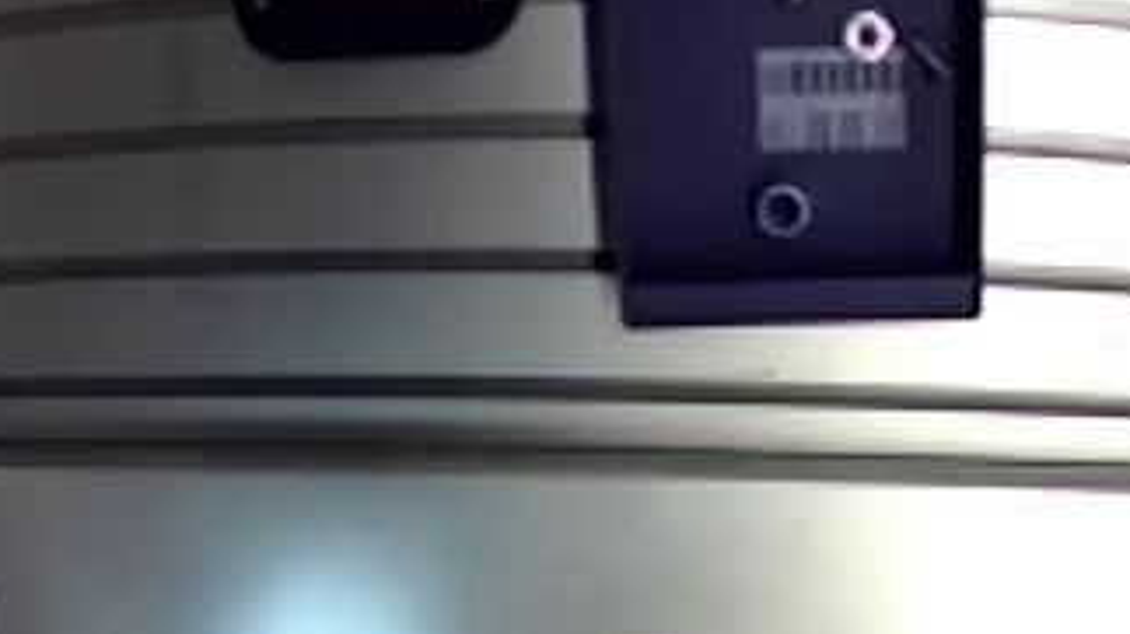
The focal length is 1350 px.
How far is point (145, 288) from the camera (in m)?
0.478
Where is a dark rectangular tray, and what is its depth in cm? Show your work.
Location: (690, 194)
Edges: (592, 88), (980, 79)
Apparent size = √((980 - 592)² + (88 - 79)²) = 388 px
Real size ≈ 13.1 cm
Depth = focal length · real size / apparent size = 1350 · 13.1 / 388 = 45.6 cm
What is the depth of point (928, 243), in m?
0.470
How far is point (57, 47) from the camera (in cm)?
43.4
